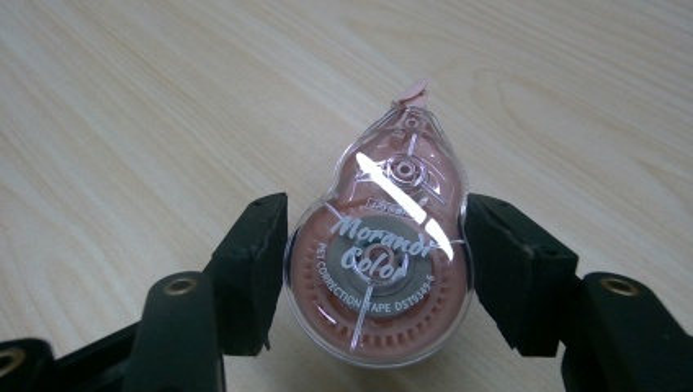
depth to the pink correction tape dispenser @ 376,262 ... 79 millimeters
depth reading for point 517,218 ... 78 millimeters
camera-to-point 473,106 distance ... 168 millimeters
